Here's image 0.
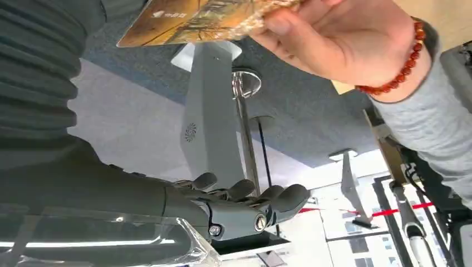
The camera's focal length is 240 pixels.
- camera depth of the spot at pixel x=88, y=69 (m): 1.232
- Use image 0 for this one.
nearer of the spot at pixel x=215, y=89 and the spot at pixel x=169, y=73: spot at pixel x=215, y=89
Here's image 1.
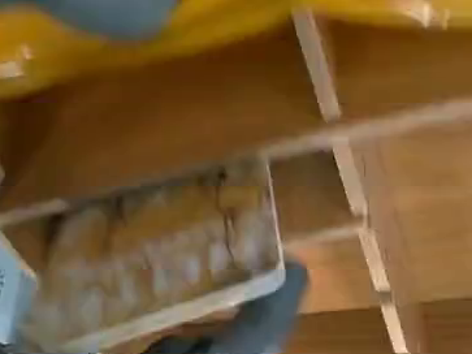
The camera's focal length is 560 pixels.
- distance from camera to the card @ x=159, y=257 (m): 0.100
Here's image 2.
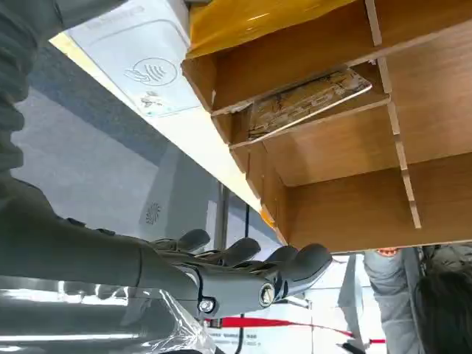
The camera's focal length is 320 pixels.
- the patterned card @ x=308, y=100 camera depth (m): 0.138
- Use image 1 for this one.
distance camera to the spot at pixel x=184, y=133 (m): 0.130
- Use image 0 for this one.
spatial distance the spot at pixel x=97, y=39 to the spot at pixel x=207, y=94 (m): 0.566
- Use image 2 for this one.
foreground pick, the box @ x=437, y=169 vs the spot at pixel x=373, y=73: spot at pixel x=373, y=73
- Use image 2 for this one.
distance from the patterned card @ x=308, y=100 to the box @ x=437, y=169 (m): 0.143
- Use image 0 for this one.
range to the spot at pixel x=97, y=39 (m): 1.077
